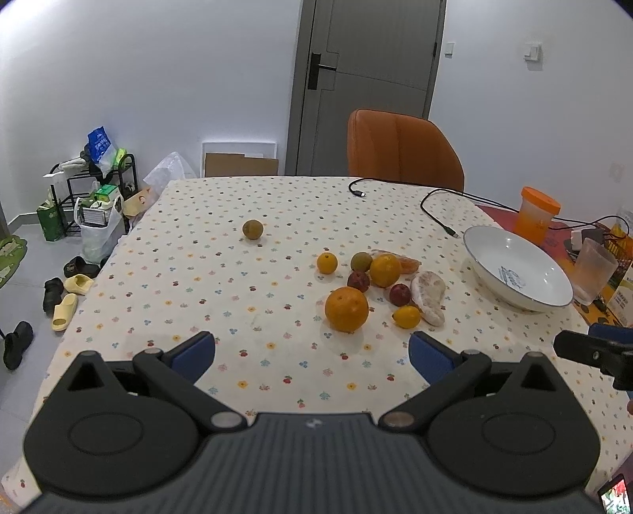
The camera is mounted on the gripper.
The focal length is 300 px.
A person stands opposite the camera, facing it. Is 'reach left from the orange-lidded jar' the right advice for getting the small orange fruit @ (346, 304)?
No.
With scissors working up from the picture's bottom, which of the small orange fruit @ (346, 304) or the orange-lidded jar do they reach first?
The small orange fruit.
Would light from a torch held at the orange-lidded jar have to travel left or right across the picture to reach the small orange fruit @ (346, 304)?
Left.
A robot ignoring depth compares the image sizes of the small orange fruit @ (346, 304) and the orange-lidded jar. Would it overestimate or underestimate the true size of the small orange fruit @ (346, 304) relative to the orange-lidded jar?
Overestimate.
